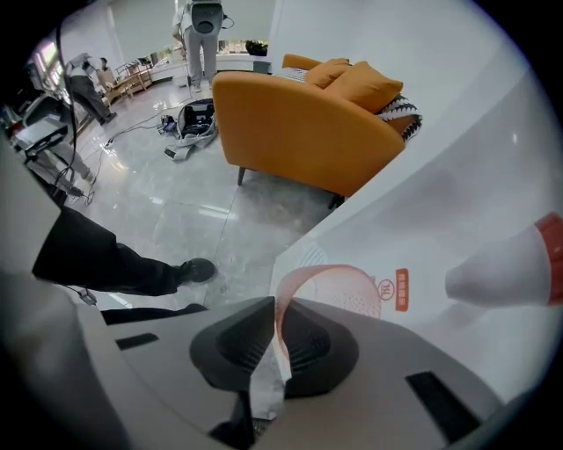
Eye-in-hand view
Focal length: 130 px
**Tell me how far into the scene the spot at <316, 162> sits, measured from the camera. Report lengths in inches. Leave out the unit.**
19.4

**Which has more distance from the camera: the spot at <272, 287> or the spot at <239, 176>?**
spot at <239, 176>

**Is the spot at <244, 191> at less than 15 inches from the camera? (yes/no)**
No.

**Please tell me the depth of the spot at <385, 156> as seen from the camera. Report lengths in inches. Leave out the unit.**
15.0

**Pick the farther one: the spot at <347, 179> or the spot at <185, 158>.**
spot at <185, 158>

